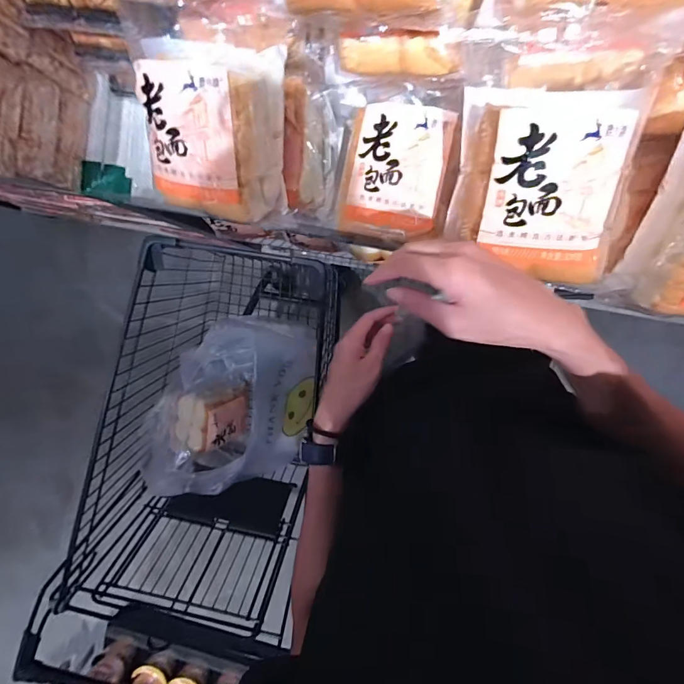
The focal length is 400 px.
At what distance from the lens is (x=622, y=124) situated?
0.348 meters

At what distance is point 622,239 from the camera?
49.5 cm

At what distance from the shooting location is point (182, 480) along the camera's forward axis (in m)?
0.863

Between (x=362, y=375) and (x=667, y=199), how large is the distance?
0.362m

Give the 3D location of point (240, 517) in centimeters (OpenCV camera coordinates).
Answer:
(-25.7, 44.3, 102.4)

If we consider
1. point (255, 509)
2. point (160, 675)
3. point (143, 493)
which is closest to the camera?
point (143, 493)

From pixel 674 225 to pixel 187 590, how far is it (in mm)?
949

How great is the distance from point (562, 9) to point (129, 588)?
1047 mm

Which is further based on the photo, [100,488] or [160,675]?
[160,675]

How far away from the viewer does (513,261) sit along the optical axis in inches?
16.36

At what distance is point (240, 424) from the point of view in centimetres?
108.1

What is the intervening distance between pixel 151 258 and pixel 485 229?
614 mm

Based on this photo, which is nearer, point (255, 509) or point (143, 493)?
point (143, 493)

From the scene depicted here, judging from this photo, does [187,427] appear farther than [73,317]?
No

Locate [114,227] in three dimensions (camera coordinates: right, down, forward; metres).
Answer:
(-0.856, -0.429, 1.519)

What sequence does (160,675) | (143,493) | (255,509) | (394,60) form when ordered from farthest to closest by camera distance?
(160,675) > (255,509) > (143,493) > (394,60)

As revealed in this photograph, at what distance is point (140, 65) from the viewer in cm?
42.1

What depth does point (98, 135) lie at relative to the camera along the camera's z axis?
0.668 metres

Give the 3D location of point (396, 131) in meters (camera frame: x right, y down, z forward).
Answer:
(0.065, -0.252, 0.484)

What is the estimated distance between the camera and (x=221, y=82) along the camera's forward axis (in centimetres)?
42.0

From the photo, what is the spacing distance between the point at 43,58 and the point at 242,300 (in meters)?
0.615

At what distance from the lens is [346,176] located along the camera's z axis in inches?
21.73

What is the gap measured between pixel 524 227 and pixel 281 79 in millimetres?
322
